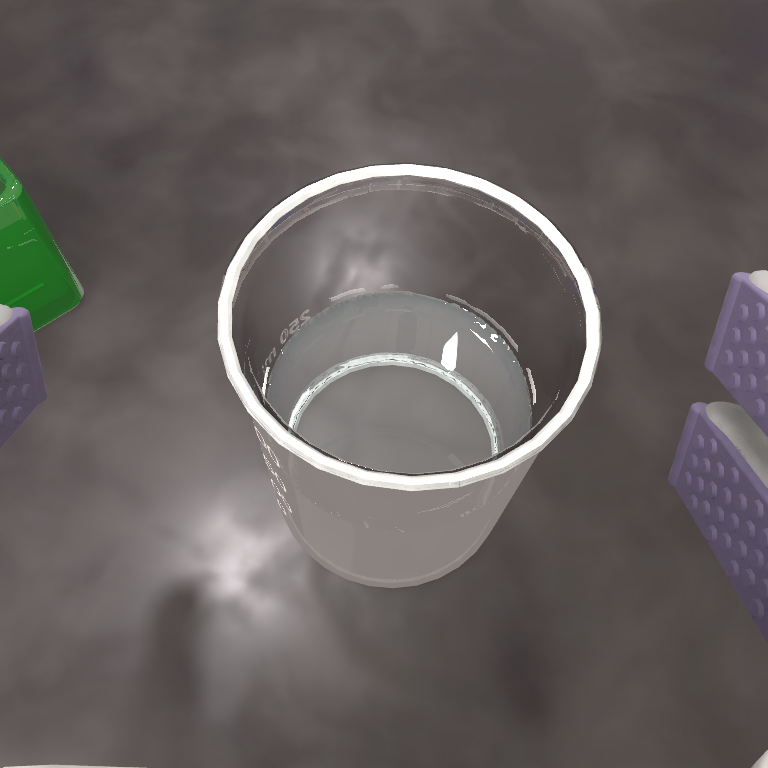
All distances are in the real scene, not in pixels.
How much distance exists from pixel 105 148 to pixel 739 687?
286mm

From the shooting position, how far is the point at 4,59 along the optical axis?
301 mm

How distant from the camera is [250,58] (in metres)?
0.31

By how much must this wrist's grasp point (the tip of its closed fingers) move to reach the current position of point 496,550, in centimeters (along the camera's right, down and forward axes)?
(3.6, 5.3, 8.1)

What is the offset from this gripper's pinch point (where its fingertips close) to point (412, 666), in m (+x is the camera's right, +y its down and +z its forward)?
(0.010, 0.081, 0.065)

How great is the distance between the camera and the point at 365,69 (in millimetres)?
306

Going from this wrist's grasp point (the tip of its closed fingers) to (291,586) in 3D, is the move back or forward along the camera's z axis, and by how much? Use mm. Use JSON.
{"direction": "forward", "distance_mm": 74}

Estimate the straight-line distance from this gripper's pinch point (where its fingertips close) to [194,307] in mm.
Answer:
135

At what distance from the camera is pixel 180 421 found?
0.23 m

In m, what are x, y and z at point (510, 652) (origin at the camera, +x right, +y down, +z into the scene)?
(0.035, 0.075, 0.198)

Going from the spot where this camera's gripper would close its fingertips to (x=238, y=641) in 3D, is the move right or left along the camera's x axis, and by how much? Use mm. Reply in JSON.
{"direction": "left", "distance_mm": 38}

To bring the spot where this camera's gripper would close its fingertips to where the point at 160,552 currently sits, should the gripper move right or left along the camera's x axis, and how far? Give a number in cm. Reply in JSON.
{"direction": "left", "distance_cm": 6.3}

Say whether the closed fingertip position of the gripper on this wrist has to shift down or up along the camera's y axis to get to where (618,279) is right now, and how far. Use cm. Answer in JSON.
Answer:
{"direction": "up", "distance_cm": 3.5}

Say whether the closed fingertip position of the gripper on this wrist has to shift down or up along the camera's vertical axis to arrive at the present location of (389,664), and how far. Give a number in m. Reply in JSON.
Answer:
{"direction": "down", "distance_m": 0.081}

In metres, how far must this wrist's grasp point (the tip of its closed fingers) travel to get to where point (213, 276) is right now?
0.14

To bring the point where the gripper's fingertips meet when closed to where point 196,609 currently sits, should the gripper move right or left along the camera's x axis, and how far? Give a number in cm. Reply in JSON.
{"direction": "left", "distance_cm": 5.1}

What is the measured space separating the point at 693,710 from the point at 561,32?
280 mm

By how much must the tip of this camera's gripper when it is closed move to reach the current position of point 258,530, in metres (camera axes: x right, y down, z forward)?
(-0.035, 0.047, 0.081)

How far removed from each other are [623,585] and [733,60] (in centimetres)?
24.7

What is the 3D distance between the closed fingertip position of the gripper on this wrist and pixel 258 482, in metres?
0.10
